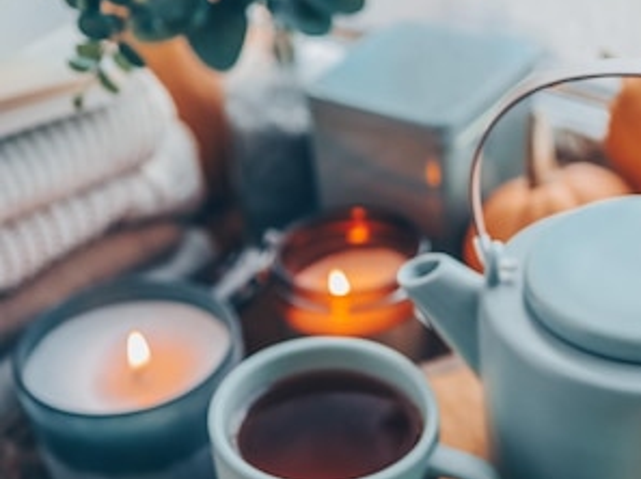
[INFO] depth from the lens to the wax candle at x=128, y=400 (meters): 0.799
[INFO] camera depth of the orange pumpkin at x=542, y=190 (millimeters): 846
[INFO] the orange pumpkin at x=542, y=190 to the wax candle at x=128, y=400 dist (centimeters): 20.8
